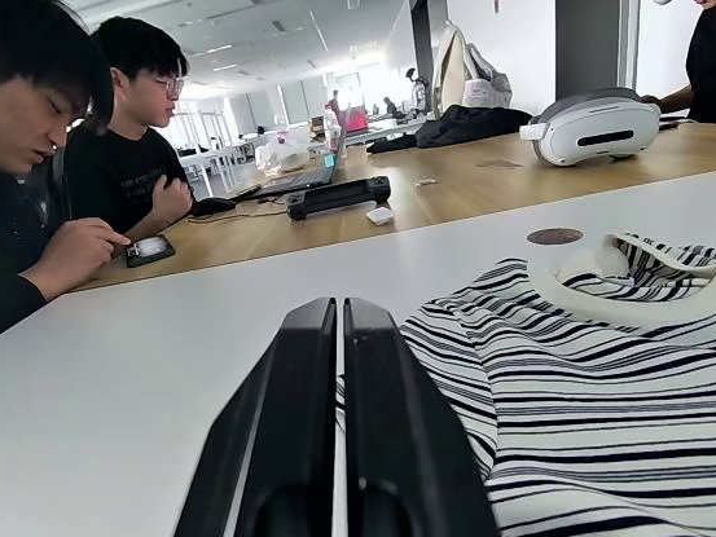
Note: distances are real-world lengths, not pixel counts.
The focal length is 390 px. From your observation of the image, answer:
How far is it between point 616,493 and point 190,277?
0.51 m

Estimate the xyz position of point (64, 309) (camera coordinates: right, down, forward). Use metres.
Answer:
(-0.390, 0.055, 0.513)

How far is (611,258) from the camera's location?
333mm

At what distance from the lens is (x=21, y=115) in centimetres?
50.3

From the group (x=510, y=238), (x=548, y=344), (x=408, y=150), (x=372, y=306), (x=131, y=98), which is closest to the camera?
(x=372, y=306)

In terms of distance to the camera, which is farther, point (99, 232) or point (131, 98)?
point (131, 98)

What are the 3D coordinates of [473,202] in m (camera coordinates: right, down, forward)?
(0.173, -0.099, 0.600)

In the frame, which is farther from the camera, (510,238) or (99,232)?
(99,232)

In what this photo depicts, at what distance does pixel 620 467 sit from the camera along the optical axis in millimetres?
164

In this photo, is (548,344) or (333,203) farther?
(333,203)

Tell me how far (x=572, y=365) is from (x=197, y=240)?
26.44 inches

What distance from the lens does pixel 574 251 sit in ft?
1.21

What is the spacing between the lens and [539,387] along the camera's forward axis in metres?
0.21

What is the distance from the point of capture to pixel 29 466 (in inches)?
9.36

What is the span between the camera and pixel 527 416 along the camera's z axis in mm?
198

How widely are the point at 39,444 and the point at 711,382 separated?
1.322ft

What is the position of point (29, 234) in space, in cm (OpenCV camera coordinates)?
(-49.4, -5.0, 58.5)

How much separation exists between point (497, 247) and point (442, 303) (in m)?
0.13

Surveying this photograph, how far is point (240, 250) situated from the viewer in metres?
0.61

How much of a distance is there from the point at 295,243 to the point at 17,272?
39.0 centimetres

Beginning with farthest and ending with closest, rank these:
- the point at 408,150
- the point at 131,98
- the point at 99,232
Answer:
the point at 408,150 → the point at 131,98 → the point at 99,232

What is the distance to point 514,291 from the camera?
1.060ft

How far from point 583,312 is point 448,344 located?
9.6 centimetres
